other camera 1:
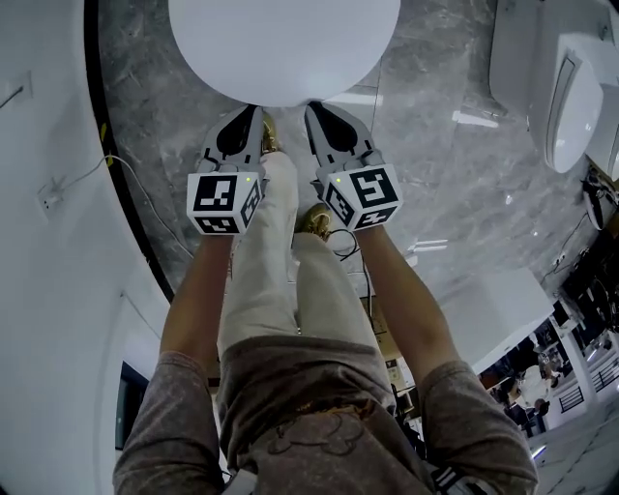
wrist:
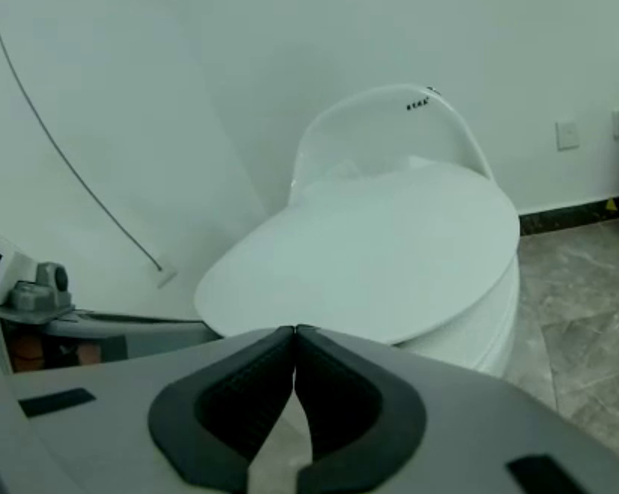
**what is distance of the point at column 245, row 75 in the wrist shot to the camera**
29 inches

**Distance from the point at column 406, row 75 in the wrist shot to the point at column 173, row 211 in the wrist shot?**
36 inches

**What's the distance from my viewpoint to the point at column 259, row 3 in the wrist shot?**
21 inches

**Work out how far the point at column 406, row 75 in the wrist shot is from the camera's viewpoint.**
22 inches

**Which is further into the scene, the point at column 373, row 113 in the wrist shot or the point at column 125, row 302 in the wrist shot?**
the point at column 125, row 302 in the wrist shot

